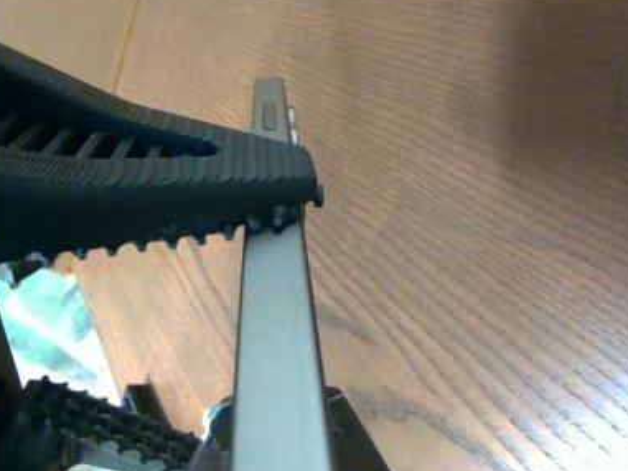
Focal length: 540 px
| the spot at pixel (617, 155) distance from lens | 19.6 centimeters |
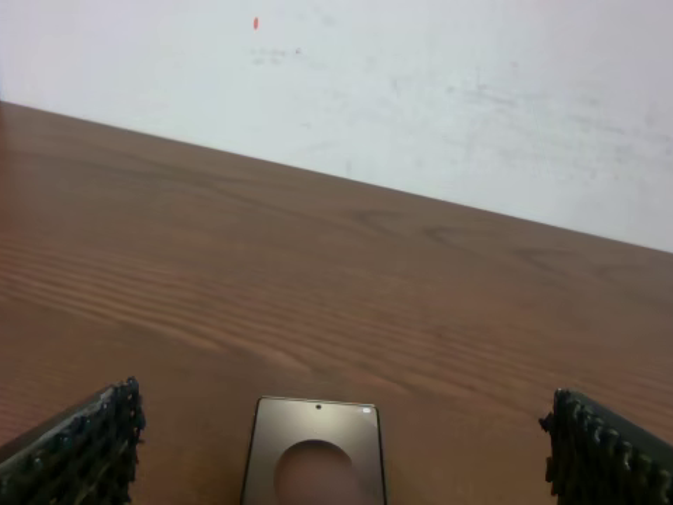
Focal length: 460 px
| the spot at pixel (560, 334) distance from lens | 40.4 centimeters |
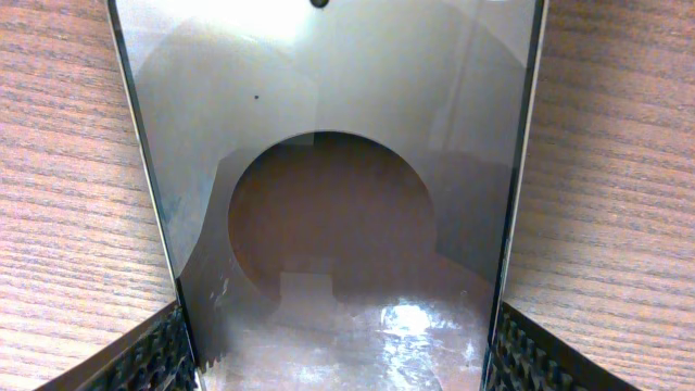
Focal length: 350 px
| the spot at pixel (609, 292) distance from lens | 9.3 centimeters |
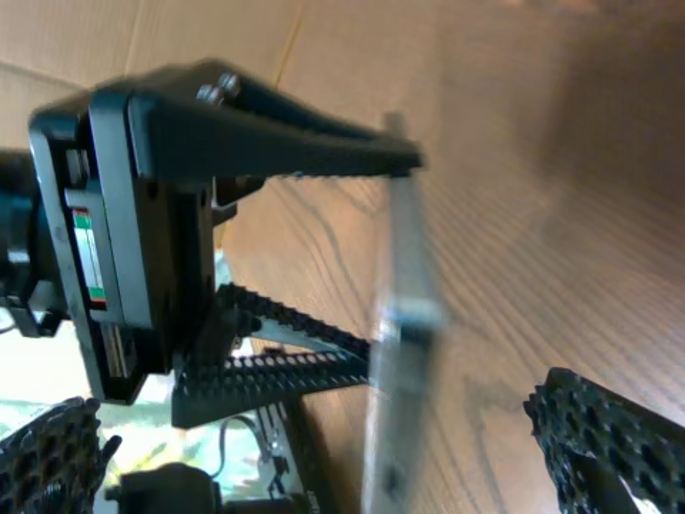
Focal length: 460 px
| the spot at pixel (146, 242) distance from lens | 12.1 centimeters |
